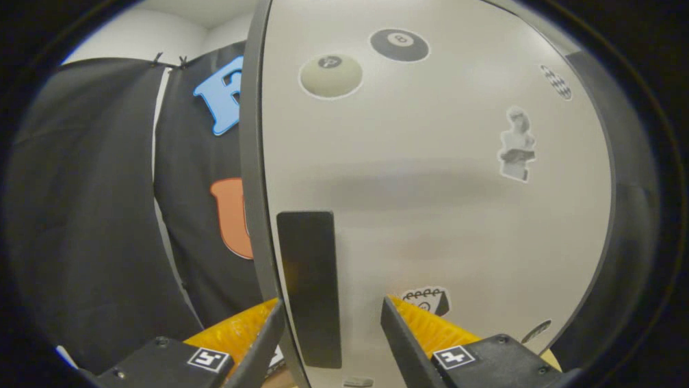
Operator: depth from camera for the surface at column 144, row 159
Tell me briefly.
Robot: 569 mm.
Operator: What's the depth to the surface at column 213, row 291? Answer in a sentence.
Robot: The camera is 706 mm from the surface at column 213, row 291.
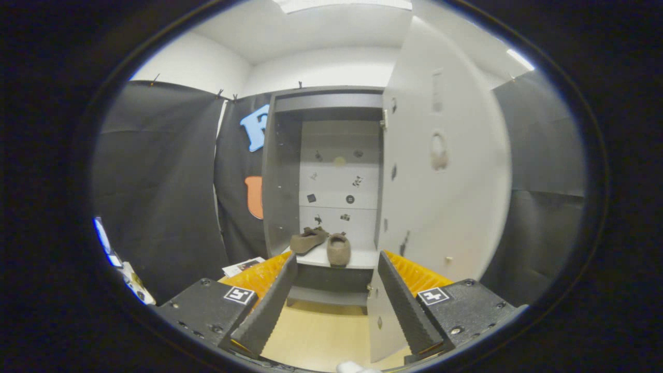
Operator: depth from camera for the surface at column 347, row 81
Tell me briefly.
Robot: 948 mm.
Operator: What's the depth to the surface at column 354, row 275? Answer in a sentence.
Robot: The camera is 685 mm from the surface at column 354, row 275.
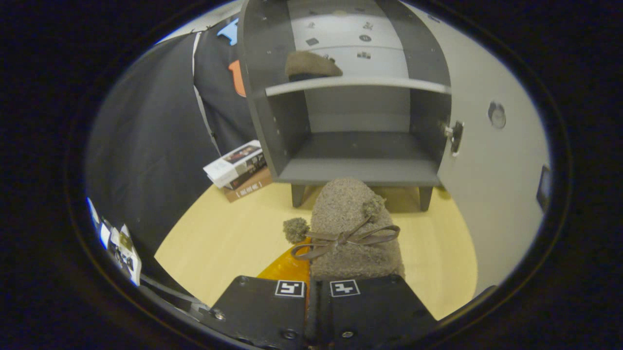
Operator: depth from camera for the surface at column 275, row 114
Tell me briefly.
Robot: 312 mm.
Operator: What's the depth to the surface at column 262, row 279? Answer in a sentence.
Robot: The camera is 66 mm from the surface at column 262, row 279.
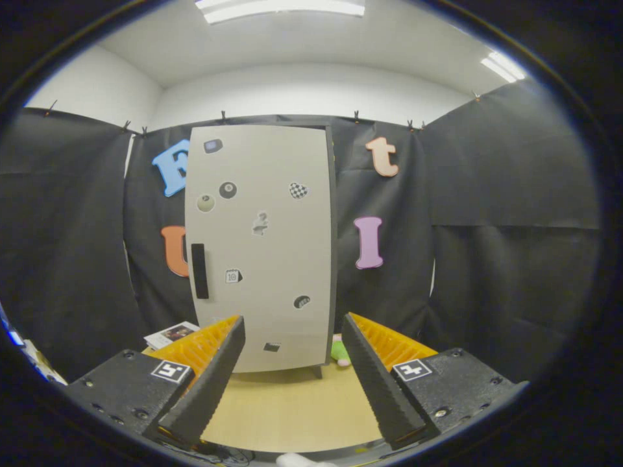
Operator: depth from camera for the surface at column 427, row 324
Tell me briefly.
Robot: 1081 mm.
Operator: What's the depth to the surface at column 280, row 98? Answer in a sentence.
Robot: The camera is 1049 mm from the surface at column 280, row 98.
